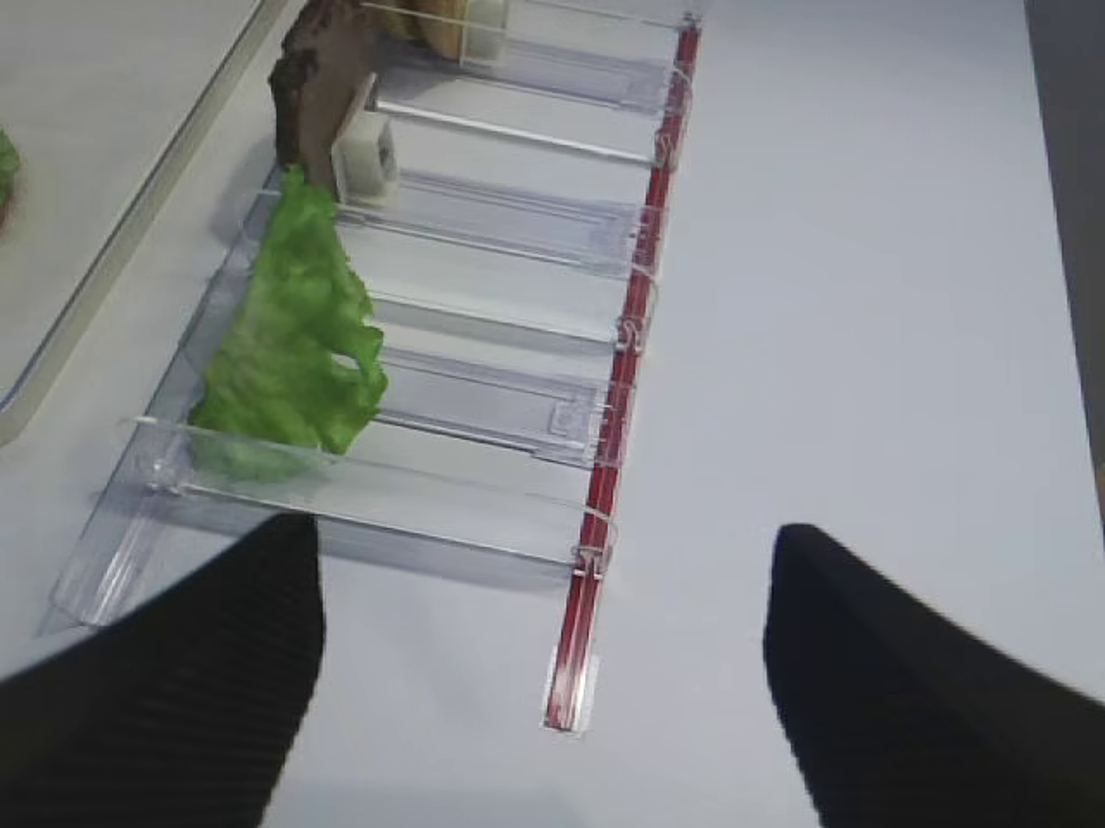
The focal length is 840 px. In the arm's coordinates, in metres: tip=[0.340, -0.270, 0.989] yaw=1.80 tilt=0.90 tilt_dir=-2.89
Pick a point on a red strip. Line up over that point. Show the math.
Red strip: pixel (574, 654)
Where the gripper would land: (561, 743)
Offset right in the picture ≈ 0.005 m
Offset up in the picture ≈ 0.029 m
Picture right, in the arm's axes = (cos(yaw), sin(yaw)) = (cos(1.80), sin(1.80)) = (-0.227, 0.974)
Picture up, in the arm's axes = (-sin(yaw), cos(yaw)) = (-0.974, -0.227)
Move = offset right * picture right + offset up * picture up = 0.005 * (-0.227, 0.974) + 0.029 * (-0.974, -0.227) = (-0.029, -0.002) m
Goal = tip + move = (0.340, -0.270) + (-0.029, -0.002) = (0.311, -0.272) m
Length of the move = sqrt((-0.029)^2 + (-0.002)^2) = 0.029 m
Lined up before the move (within 0.02 m)? 0.029 >= 0.02, so no
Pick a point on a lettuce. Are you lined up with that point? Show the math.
Lettuce: pixel (294, 378)
Where the gripper would land: (561, 743)
Offset right in the picture ≈ -0.095 m
Offset up in the picture ≈ 0.113 m
Picture right, in the arm's axes = (cos(yaw), sin(yaw)) = (cos(1.80), sin(1.80)) = (-0.227, 0.974)
Picture up, in the arm's axes = (-sin(yaw), cos(yaw)) = (-0.974, -0.227)
Move = offset right * picture right + offset up * picture up = -0.095 * (-0.227, 0.974) + 0.113 * (-0.974, -0.227) = (-0.088, -0.118) m
Goal = tip + move = (0.340, -0.270) + (-0.088, -0.118) = (0.252, -0.388) m
Length of the move = sqrt((-0.088)^2 + (-0.118)^2) = 0.147 m
Lined up (within 0.02 m)? 0.147 >= 0.02, so no
